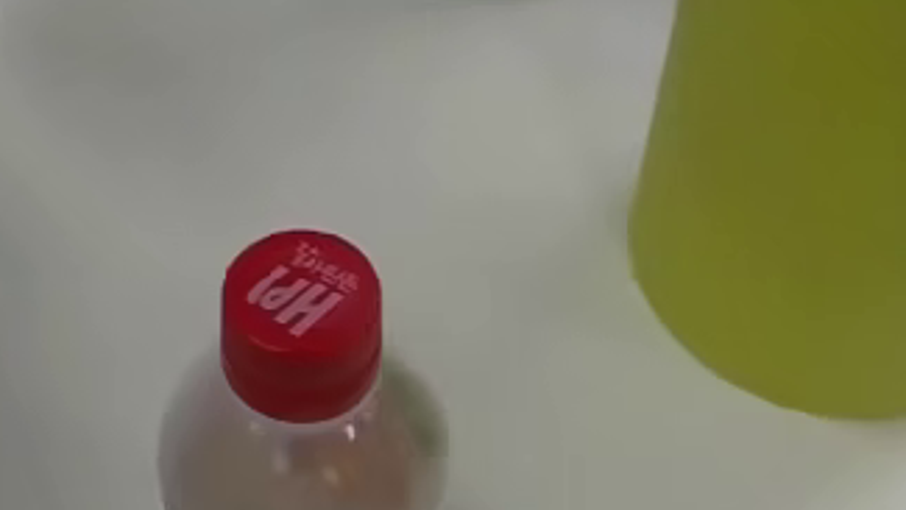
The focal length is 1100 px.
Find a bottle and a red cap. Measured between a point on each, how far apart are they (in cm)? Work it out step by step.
Bottle: pixel (299, 497), depth: about 22.8 cm
Red cap: pixel (294, 324), depth: about 20.0 cm
Offset across the image: about 3.7 cm
Depth offset = 22.8 - 20.0 = 2.8 cm
Straight-line distance = sqrt(offset across the image^2 + depth offset^2) = sqrt(3.7^2 + 2.8^2) = 4.6 cm
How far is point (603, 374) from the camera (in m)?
0.449
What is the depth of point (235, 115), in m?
0.536
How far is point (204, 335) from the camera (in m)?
0.458
